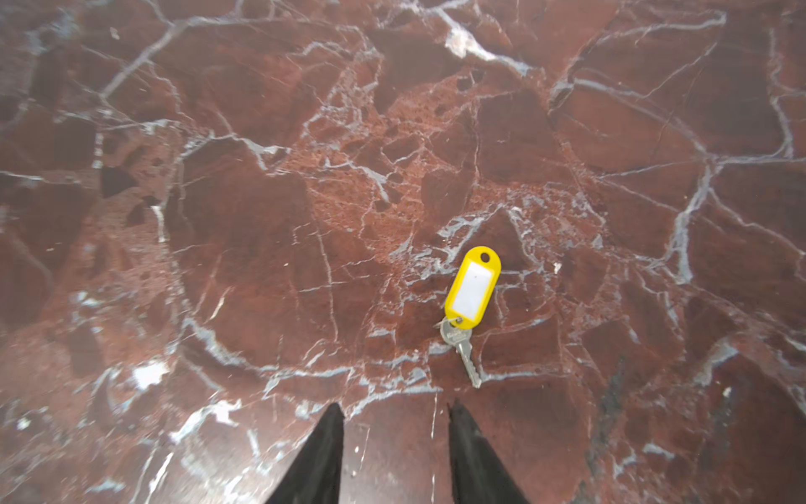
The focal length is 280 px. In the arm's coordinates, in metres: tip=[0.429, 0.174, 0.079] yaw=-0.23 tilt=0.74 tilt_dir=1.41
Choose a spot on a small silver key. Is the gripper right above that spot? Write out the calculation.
Small silver key: at (462, 349)
Going straight down, the gripper lands at: (398, 383)
Error right in the picture ≈ 0.037 m
Error up in the picture ≈ 0.017 m
Picture right, in the arm's axes = (cos(yaw), sin(yaw)) = (cos(-0.23), sin(-0.23)) = (0.974, -0.228)
Picture up, in the arm's axes = (-sin(yaw), cos(yaw)) = (0.228, 0.974)
Move = error right × picture right + error up × picture up = 0.037 × (0.974, -0.228) + 0.017 × (0.228, 0.974) = (0.040, 0.008) m
Target = tip + move = (0.429, 0.174) + (0.040, 0.008) = (0.469, 0.182) m
Length of the move = √(0.040² + 0.008²) = 0.041 m
Lined up (within 0.02 m)? 0.041 ≥ 0.02, so no
